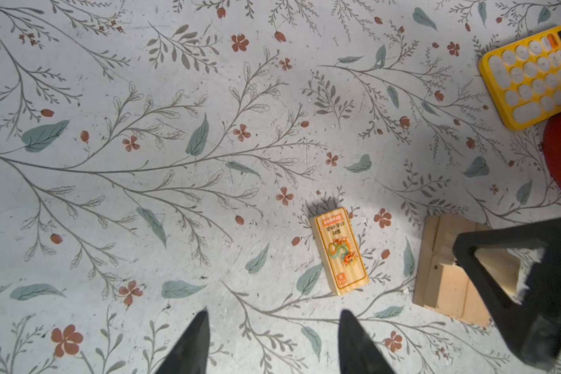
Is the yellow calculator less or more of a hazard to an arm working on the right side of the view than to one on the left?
more
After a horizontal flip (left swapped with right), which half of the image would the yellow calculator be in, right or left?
left
